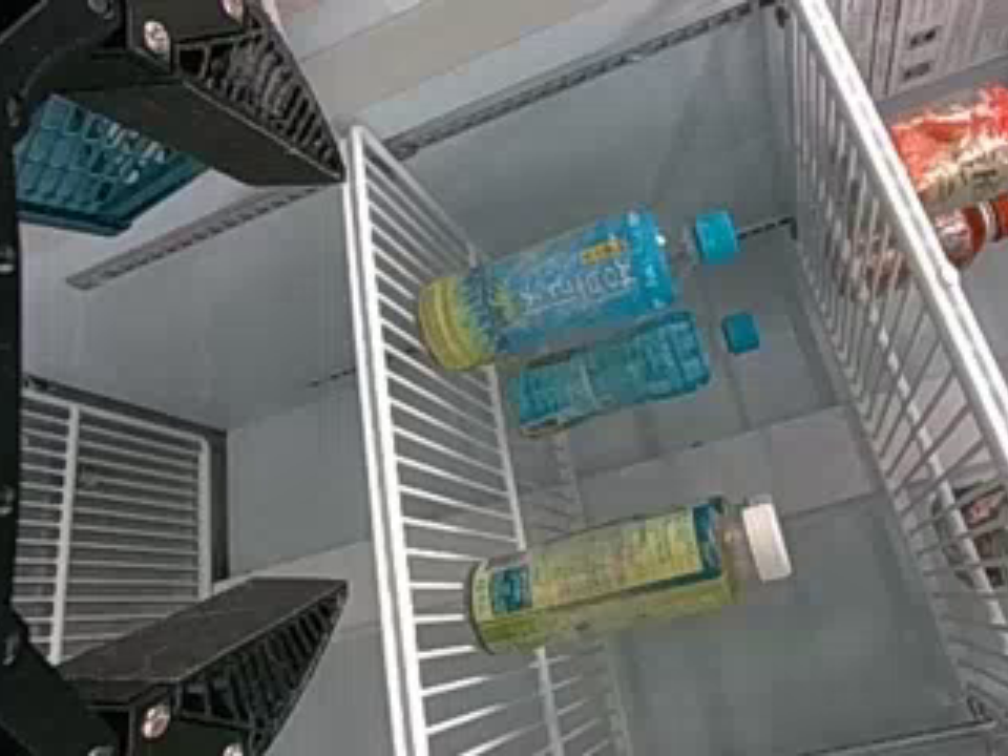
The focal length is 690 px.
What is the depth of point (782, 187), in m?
0.63
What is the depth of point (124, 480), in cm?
72.6
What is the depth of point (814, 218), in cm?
55.4
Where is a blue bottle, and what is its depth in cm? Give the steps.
Position in the image: (543, 300)
Opposite edges: (428, 341), (732, 230)
Apparent span = √((732 − 428)² + (341 − 230)²) = 324 px
Real span ≈ 20.2 cm
Depth = focal length × real span / apparent span = 690 × 20.2 / 324 = 43.0 cm
